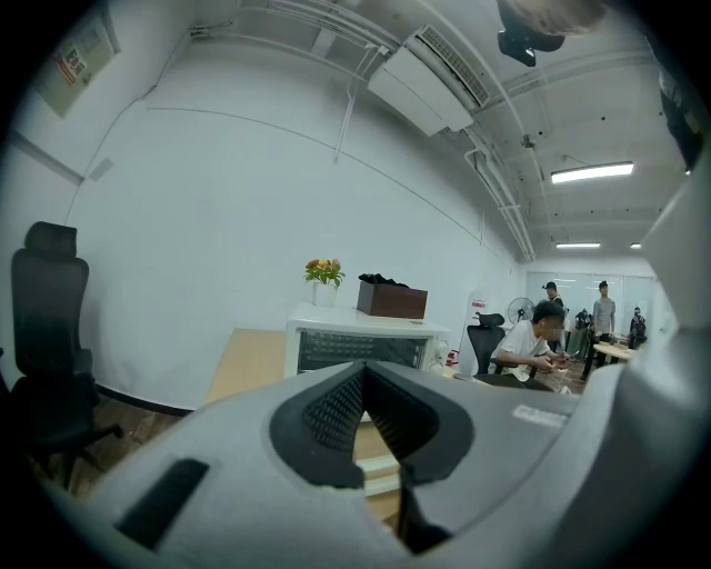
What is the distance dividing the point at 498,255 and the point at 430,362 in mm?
3585

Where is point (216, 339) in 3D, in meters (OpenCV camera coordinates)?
(-0.875, 0.349, 0.814)

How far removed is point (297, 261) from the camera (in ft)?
3.451

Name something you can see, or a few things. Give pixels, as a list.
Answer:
- oven [361, 345]

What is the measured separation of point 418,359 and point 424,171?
200.4 centimetres

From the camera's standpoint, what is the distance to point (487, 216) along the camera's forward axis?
8.186 ft

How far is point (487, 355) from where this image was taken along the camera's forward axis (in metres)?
1.261

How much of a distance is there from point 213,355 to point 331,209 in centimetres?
125.9

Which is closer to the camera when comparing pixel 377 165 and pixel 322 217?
pixel 322 217

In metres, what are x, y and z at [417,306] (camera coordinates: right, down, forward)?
(0.188, 0.077, 0.526)

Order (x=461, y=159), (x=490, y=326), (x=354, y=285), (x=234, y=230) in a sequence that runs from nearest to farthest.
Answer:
(x=234, y=230)
(x=354, y=285)
(x=490, y=326)
(x=461, y=159)

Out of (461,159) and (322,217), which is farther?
(461,159)

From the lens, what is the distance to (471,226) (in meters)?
2.181

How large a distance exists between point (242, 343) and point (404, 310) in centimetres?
75.9

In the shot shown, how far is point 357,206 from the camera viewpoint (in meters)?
1.250

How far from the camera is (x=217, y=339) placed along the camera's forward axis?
81.8cm

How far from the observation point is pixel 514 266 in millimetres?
3467

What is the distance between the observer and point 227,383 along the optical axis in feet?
1.262
